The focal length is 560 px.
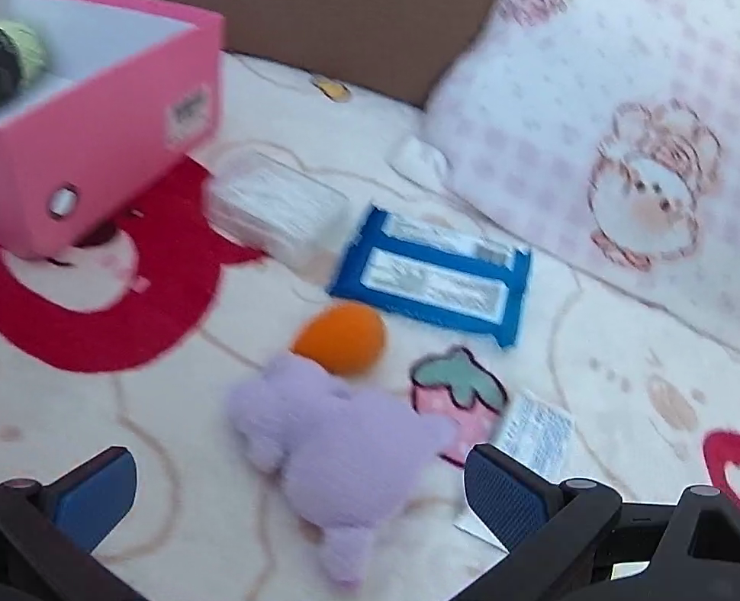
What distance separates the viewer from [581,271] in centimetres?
41.5

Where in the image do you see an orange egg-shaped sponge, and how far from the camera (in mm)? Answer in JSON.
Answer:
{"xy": [342, 338], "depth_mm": 304}

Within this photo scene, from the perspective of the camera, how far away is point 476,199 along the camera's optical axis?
42.2 centimetres

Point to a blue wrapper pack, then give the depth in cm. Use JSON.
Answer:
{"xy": [432, 275], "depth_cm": 35.8}

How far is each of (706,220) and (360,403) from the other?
304 mm

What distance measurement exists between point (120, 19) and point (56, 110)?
19.4cm

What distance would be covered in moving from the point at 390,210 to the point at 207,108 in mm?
162

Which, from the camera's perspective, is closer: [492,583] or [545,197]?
[492,583]

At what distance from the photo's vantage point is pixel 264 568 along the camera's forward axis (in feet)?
0.750

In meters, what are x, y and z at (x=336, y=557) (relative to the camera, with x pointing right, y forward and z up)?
(-0.013, 0.232, -0.113)

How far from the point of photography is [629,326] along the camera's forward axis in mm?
386

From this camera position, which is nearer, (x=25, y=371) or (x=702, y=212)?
(x=25, y=371)

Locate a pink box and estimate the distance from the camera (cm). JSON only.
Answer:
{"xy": [92, 149], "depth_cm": 31.3}

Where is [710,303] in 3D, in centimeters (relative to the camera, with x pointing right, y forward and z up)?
(27.0, 39.0, 0.1)

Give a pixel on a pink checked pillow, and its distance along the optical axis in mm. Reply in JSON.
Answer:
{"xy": [687, 104], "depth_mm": 373}

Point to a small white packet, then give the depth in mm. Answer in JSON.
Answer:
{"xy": [538, 432], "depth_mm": 288}

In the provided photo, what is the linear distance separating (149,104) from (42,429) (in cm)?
22.1

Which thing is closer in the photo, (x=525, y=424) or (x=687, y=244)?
(x=525, y=424)

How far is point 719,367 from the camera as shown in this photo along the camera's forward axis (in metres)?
0.377

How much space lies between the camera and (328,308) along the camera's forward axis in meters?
0.317

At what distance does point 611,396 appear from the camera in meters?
0.340

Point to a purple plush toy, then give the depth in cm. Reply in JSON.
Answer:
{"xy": [336, 447], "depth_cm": 26.1}

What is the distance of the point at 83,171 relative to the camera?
0.314m
